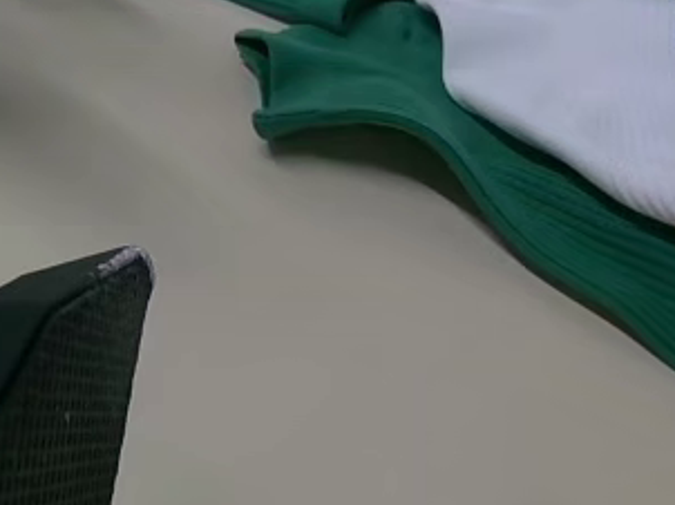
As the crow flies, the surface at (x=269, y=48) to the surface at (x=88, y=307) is 22 centimetres.
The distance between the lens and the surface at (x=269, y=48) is 29 centimetres.
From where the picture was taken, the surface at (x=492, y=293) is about 25 centimetres away.
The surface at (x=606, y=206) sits 26 centimetres from the camera.
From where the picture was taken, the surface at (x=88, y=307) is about 8 centimetres away.
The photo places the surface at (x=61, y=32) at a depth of 30 centimetres.
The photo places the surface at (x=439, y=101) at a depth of 28 centimetres.
